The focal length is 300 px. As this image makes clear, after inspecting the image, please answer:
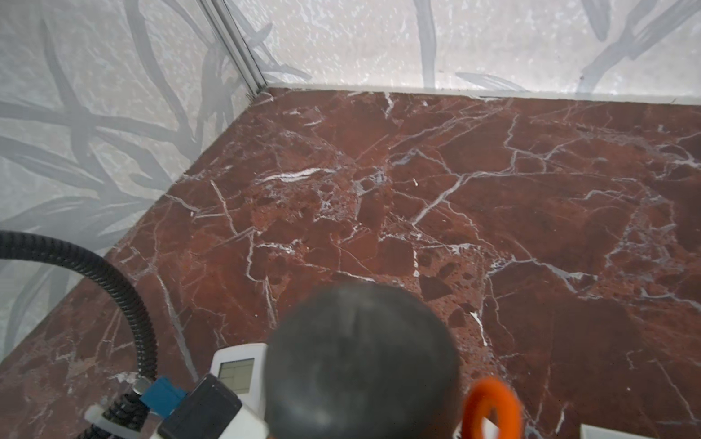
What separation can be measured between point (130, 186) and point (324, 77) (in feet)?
1.271

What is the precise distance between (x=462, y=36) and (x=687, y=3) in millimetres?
213

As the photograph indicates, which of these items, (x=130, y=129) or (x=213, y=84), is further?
(x=213, y=84)

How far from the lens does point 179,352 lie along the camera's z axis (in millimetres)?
315

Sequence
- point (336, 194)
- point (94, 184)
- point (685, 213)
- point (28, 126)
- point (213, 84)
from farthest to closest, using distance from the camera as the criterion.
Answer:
point (213, 84), point (94, 184), point (28, 126), point (336, 194), point (685, 213)

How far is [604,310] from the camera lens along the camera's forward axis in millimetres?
216

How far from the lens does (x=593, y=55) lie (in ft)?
1.134

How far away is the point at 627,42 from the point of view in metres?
0.323

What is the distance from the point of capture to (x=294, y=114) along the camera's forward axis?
529 mm

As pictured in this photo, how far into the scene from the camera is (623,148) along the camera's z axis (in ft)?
0.952

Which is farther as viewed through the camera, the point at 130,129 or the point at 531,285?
the point at 130,129

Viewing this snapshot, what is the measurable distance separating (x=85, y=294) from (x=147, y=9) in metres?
0.422

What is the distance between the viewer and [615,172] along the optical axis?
0.278 metres

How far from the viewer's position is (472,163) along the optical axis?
1.116 feet

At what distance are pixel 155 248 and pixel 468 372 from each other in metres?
0.423

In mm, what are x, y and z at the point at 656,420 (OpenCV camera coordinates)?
(187, 115, 173)

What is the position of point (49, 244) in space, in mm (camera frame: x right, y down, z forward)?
(-121, 9, 127)

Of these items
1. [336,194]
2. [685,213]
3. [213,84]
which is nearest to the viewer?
[685,213]

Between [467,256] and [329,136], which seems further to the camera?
[329,136]

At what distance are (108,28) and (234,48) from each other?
0.632 feet

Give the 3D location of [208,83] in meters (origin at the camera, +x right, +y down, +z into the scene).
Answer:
(-0.276, -0.246, 0.615)

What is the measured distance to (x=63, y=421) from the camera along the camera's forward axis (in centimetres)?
31.0

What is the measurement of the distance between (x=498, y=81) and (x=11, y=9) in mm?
632
